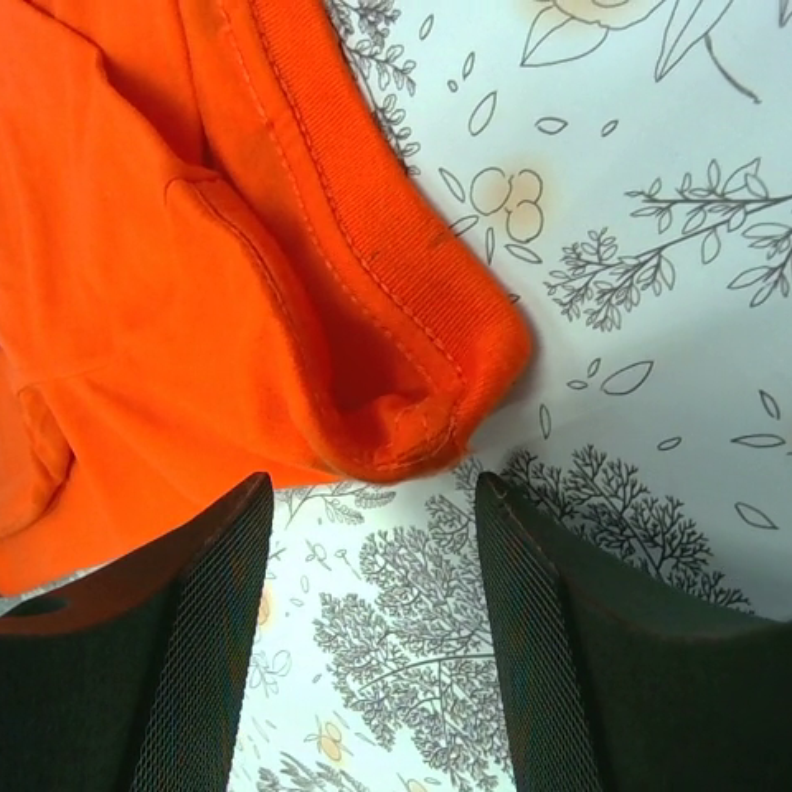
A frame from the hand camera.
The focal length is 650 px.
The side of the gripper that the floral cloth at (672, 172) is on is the right.
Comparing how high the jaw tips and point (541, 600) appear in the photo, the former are higher.
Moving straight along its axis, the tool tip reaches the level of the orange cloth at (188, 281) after 6 cm.
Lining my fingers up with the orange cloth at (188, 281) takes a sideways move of 5 cm to the left.
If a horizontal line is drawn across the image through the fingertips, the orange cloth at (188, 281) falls above it.
